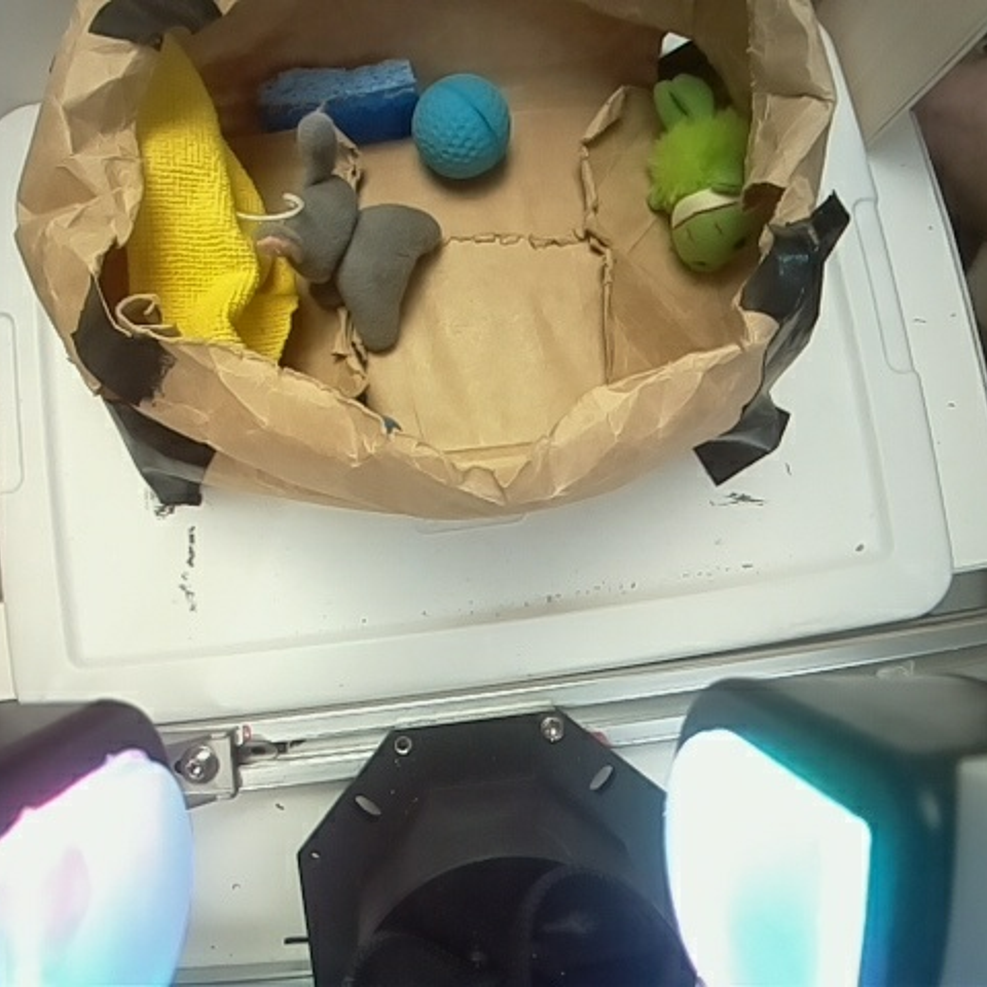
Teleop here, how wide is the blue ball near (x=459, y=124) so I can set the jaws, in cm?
The width across the blue ball near (x=459, y=124) works out to 4.0cm.
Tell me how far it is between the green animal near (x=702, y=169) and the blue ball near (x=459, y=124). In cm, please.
The real-world distance between the green animal near (x=702, y=169) and the blue ball near (x=459, y=124) is approximately 10.0cm.
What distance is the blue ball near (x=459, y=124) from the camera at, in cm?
The estimated depth of the blue ball near (x=459, y=124) from the camera is 26.8cm.
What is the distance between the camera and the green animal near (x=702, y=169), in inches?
The green animal near (x=702, y=169) is at a depth of 10.5in.
